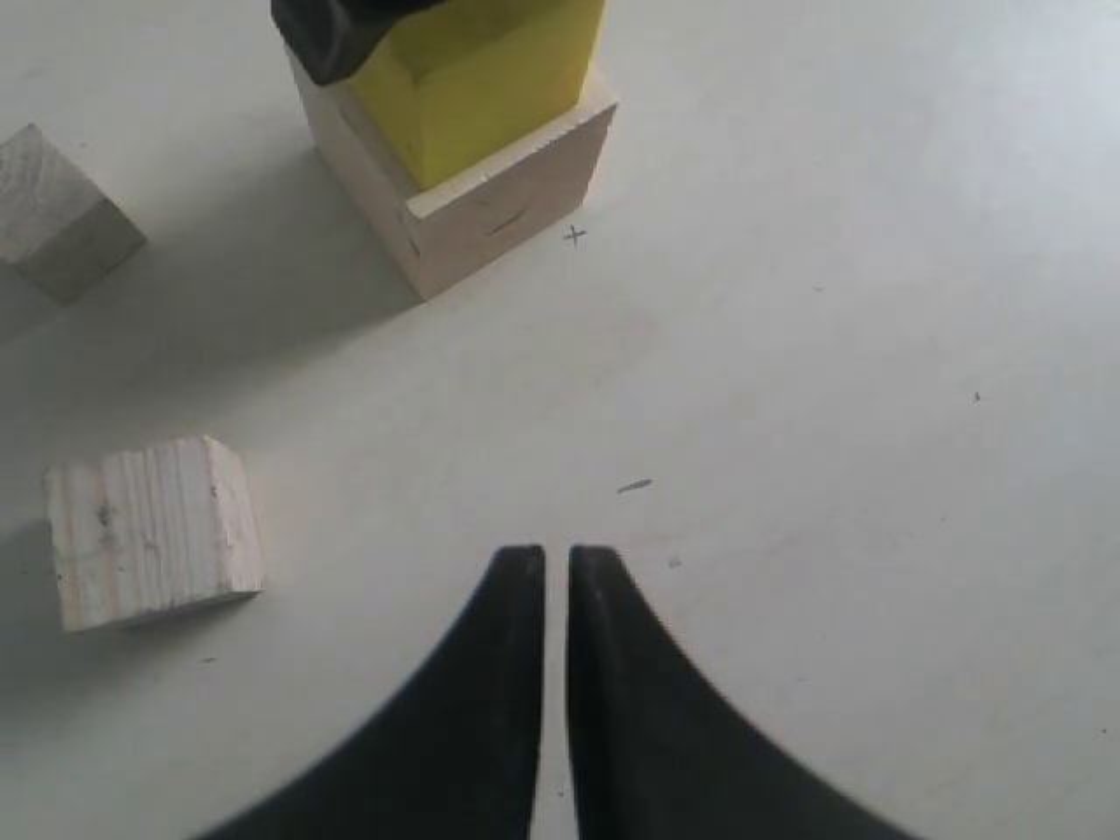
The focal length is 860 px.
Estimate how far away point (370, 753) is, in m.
0.070
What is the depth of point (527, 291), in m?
0.348
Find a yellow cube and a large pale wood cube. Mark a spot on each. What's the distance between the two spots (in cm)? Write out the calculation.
Yellow cube: pixel (468, 74), depth ≈ 22.2 cm
Large pale wood cube: pixel (153, 525), depth ≈ 26.3 cm
Offset in the image plane ≈ 15.8 cm
Depth offset = 26.3 − 22.2 = 4.1 cm
Distance = √(offset in the image plane² + depth offset²) = √(15.8² + 4.1²) = 16.3 cm
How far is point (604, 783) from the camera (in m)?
0.076
